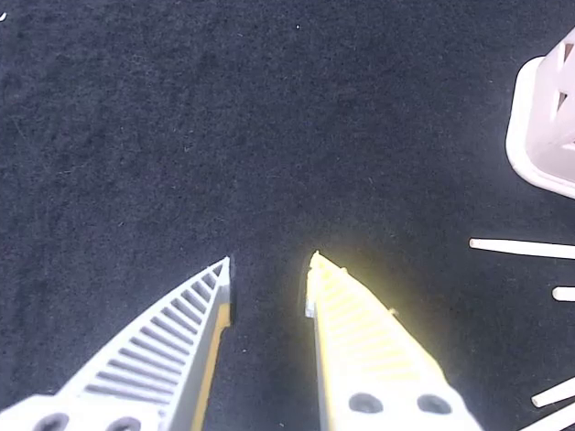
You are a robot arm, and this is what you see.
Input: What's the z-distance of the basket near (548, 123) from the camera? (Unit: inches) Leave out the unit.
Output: 6.8
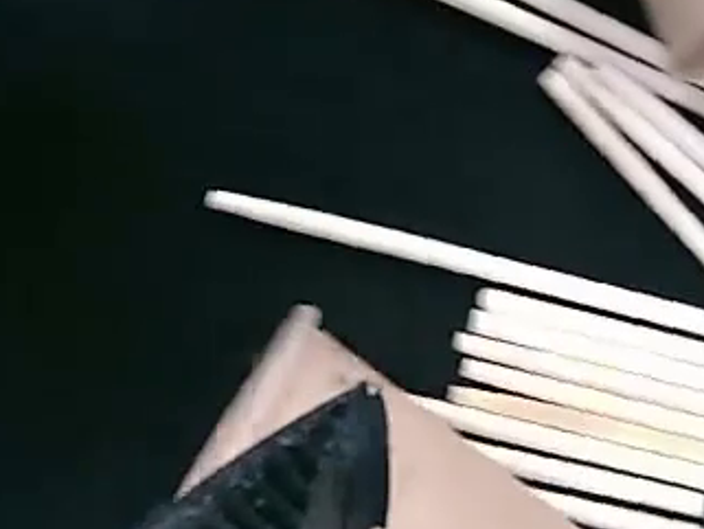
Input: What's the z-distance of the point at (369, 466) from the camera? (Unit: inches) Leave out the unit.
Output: 5.2
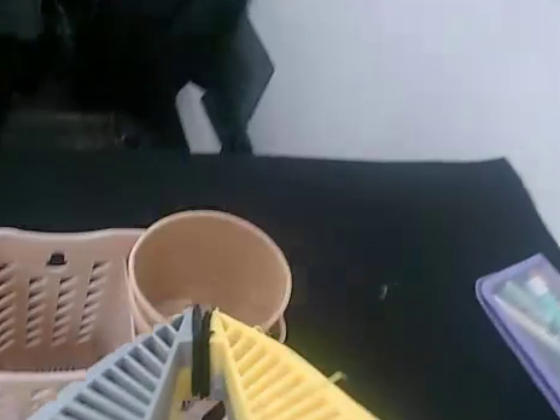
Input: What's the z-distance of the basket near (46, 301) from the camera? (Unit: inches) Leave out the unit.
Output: 12.8
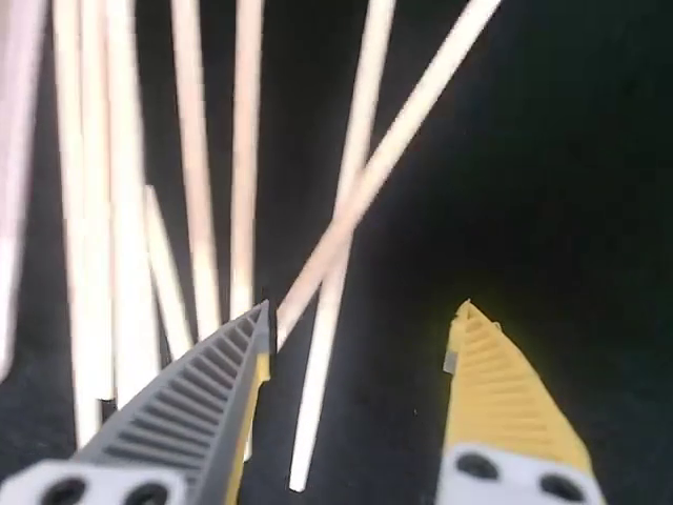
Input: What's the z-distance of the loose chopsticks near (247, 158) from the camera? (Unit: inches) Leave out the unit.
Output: 5.3
